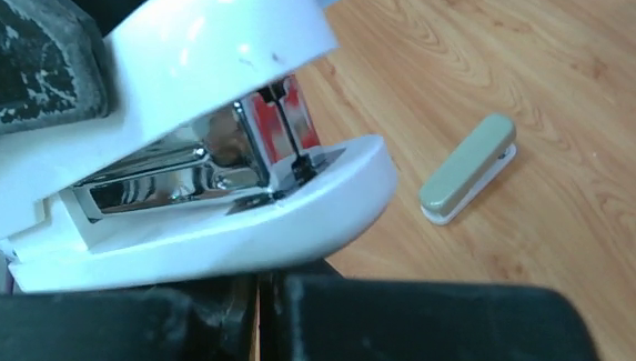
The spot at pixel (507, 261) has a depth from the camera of 42.1 cm.
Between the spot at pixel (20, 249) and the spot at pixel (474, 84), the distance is 49.5 cm.
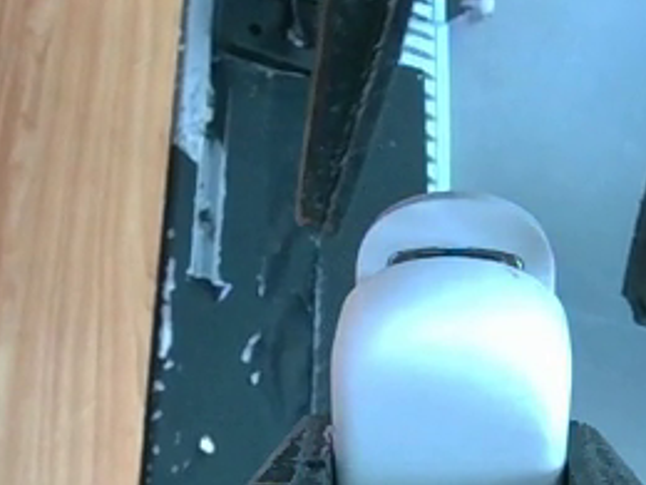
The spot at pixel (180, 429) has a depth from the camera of 39.8 cm.
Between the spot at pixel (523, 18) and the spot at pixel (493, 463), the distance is 48.1 cm.
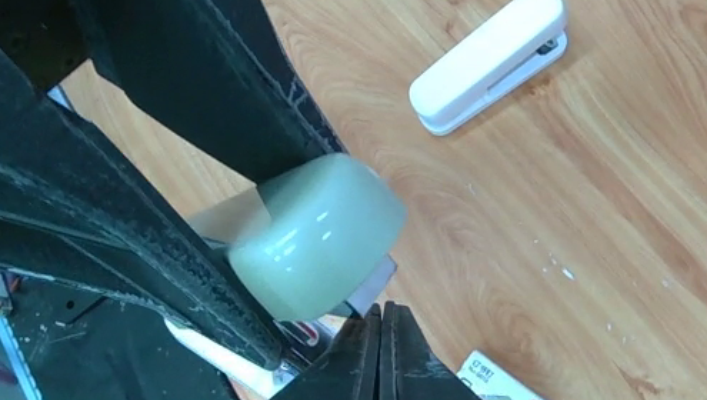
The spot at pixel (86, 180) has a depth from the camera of 9.0 cm.
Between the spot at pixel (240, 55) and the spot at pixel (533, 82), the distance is 32.4 cm.
